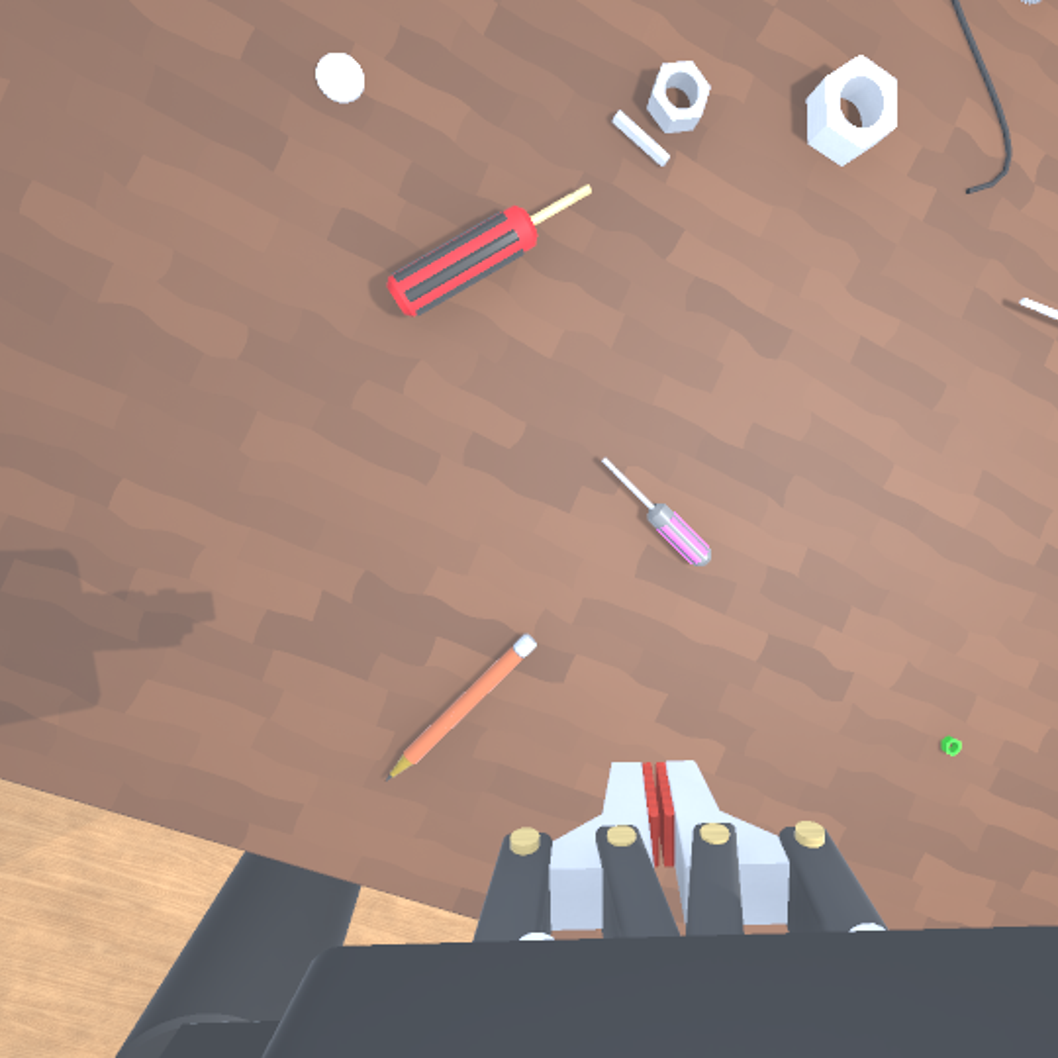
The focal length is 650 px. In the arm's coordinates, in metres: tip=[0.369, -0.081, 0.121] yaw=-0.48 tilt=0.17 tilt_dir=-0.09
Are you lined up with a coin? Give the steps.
Coin: at (339, 77)
Going straight down, the gripper lands at: (554, 581)
Gap right in the picture ≈ -0.094 m
Gap up in the picture ≈ 0.239 m
Picture right, in the arm's axes = (cos(yaw), sin(yaw)) = (cos(-0.48), sin(-0.48)) = (0.887, -0.462)
Picture up, in the arm's axes = (-sin(yaw), cos(yaw)) = (0.462, 0.887)
Move = gap right × picture right + gap up × picture up = -0.094 × (0.887, -0.462) + 0.239 × (0.462, 0.887) = (0.027, 0.255) m
Goal = tip + move = (0.369, -0.081) + (0.027, 0.255) = (0.396, 0.174) m
Distance to move = √(0.027² + 0.255²) = 0.256 m
Lined up (within 0.02 m)? 0.256 ≥ 0.02, so no
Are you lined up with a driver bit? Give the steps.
Driver bit: at (641, 138)
Going straight down, the gripper lands at: (554, 581)
Gap right in the picture ≈ 0.047 m
Gap up in the picture ≈ 0.222 m
Picture right, in the arm's axes = (cos(yaw), sin(yaw)) = (cos(-0.48), sin(-0.48)) = (0.887, -0.462)
Picture up, in the arm's axes = (-sin(yaw), cos(yaw)) = (0.462, 0.887)
Move = gap right × picture right + gap up × picture up = 0.047 × (0.887, -0.462) + 0.222 × (0.462, 0.887) = (0.144, 0.175) m
Goal = tip + move = (0.369, -0.081) + (0.144, 0.175) = (0.513, 0.094) m
Distance to move = √(0.144² + 0.175²) = 0.227 m
Lined up (within 0.02 m)? 0.227 ≥ 0.02, so no
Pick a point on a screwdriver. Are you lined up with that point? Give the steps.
Screwdriver: at (671, 526)
Going straight down, the gripper lands at: (554, 581)
Gap right in the picture ≈ 0.060 m
Gap up in the picture ≈ 0.029 m
Picture right, in the arm's axes = (cos(yaw), sin(yaw)) = (cos(-0.48), sin(-0.48)) = (0.887, -0.462)
Picture up, in the arm's axes = (-sin(yaw), cos(yaw)) = (0.462, 0.887)
Move = gap right × picture right + gap up × picture up = 0.060 × (0.887, -0.462) + 0.029 × (0.462, 0.887) = (0.067, -0.002) m
Goal = tip + move = (0.369, -0.081) + (0.067, -0.002) = (0.436, -0.083) m
Distance to move = √(0.067² + (-0.002)²) = 0.067 m
Lined up (within 0.02 m)? 0.067 ≥ 0.02, so no
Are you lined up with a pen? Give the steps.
Pen: at (465, 704)
Going straight down, the gripper lands at: (554, 581)
Gap right in the picture ≈ -0.046 m
Gap up in the picture ≈ -0.060 m
Picture right, in the arm's axes = (cos(yaw), sin(yaw)) = (cos(-0.48), sin(-0.48)) = (0.887, -0.462)
Picture up, in the arm's axes = (-sin(yaw), cos(yaw)) = (0.462, 0.887)
Move = gap right × picture right + gap up × picture up = -0.046 × (0.887, -0.462) + (-0.060) × (0.462, 0.887) = (-0.069, -0.032) m
Goal = tip + move = (0.369, -0.081) + (-0.069, -0.032) = (0.300, -0.113) m
Distance to move = √((-0.069)² + (-0.032)²) = 0.076 m
Lined up (within 0.02 m)? 0.076 ≥ 0.02, so no
